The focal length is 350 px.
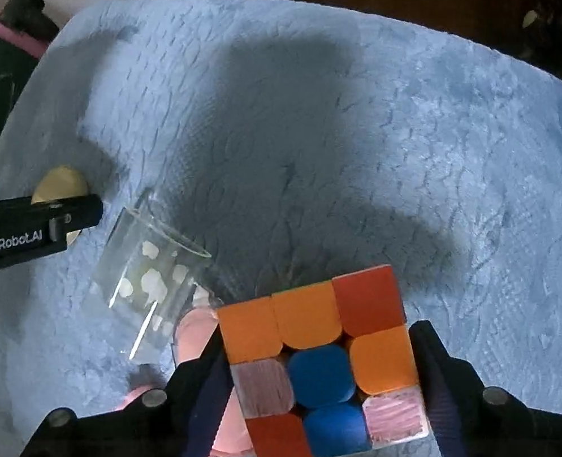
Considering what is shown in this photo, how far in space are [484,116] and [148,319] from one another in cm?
19.8

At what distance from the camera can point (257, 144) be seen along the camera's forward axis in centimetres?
17.1

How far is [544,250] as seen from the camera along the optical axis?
0.127m

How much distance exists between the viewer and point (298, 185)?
0.530ft

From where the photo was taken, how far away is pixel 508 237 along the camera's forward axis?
13.3cm

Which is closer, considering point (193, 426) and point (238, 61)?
point (193, 426)

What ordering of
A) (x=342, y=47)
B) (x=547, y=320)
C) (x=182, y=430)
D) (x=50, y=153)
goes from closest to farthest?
(x=182, y=430)
(x=547, y=320)
(x=342, y=47)
(x=50, y=153)

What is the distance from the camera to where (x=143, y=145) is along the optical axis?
0.189 meters

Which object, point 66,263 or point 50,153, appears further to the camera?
point 50,153

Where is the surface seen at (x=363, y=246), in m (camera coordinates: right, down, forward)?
(0.036, 0.008, 0.149)

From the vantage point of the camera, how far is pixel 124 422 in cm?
6.6

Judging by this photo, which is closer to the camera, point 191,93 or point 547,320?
point 547,320

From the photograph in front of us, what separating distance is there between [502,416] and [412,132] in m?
0.131

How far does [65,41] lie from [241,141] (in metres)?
0.235

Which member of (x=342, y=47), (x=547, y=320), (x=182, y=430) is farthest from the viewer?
(x=342, y=47)

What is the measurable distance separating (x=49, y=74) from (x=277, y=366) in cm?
30.8

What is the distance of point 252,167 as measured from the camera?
0.554 feet

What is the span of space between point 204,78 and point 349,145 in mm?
96

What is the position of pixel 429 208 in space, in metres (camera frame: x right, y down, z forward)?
(0.066, -0.009, 0.145)

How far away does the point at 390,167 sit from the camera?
152 millimetres

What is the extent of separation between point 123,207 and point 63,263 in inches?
2.33

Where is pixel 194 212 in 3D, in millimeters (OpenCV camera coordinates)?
(-44, -8, 172)

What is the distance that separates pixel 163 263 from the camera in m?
0.171
